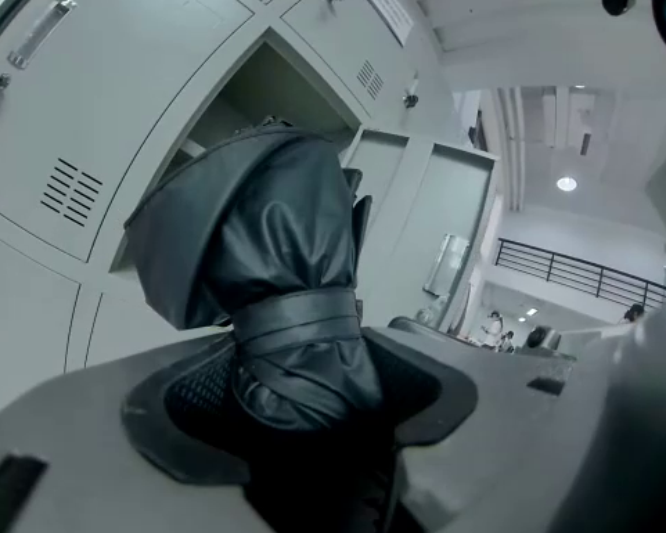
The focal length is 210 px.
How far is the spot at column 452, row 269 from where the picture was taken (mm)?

290

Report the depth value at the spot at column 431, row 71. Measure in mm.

459

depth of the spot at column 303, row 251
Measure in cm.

9

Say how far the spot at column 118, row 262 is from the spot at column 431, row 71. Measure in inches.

35

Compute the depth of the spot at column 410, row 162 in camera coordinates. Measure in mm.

319

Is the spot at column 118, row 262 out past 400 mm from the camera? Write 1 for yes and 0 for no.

0

